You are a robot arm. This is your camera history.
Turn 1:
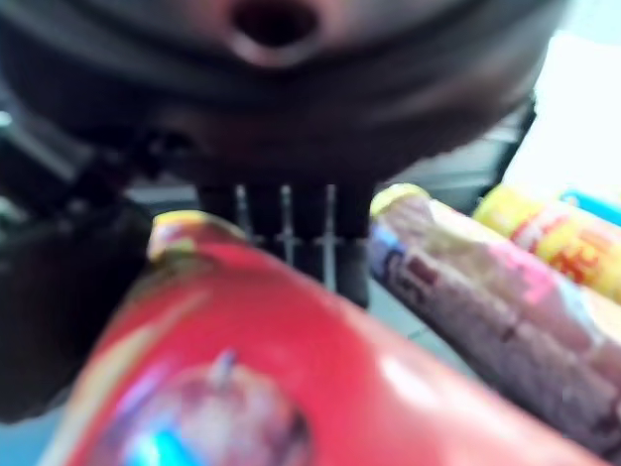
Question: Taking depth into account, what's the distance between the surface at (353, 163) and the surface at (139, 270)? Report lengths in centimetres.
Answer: 5.9 centimeters

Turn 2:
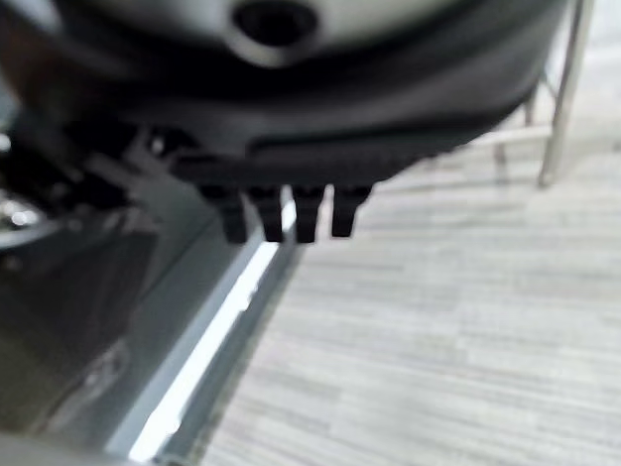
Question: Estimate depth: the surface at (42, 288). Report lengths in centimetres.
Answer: 6.2 centimeters

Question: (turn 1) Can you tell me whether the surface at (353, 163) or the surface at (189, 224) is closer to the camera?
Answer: the surface at (353, 163)

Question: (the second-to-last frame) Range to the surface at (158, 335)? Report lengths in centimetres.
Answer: 6.2 centimeters

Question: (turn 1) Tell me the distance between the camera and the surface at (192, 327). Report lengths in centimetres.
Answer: 6.3 centimeters

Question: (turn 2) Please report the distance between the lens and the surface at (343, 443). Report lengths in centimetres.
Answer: 53.6 centimeters

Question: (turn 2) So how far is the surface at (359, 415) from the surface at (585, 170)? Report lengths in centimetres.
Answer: 85.6 centimeters

